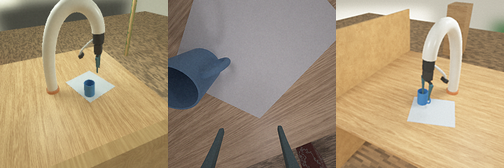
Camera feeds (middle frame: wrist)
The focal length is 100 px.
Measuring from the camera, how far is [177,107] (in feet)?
0.511

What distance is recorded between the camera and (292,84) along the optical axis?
0.766ft

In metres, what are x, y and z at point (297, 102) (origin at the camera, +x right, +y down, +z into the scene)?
(0.119, 0.047, 0.261)

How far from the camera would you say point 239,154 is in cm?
39.1

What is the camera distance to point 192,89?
0.646 ft

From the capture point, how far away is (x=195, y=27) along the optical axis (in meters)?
0.185

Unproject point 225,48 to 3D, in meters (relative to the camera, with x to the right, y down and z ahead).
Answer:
(-0.050, -0.068, 0.200)

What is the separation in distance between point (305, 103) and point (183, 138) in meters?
0.393

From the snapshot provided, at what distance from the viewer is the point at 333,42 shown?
7.41 inches

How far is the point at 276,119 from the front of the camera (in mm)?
294

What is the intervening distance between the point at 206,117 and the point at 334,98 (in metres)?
0.349

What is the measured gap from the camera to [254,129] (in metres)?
0.318

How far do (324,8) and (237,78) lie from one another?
200 millimetres

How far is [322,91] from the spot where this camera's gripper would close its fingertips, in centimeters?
21.4

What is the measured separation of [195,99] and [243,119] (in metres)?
0.167

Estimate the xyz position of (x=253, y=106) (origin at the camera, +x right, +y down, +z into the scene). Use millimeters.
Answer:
(4, 60, 270)

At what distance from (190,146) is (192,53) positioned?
352 millimetres

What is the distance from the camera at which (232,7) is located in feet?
0.552

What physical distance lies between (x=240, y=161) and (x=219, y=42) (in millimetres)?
446
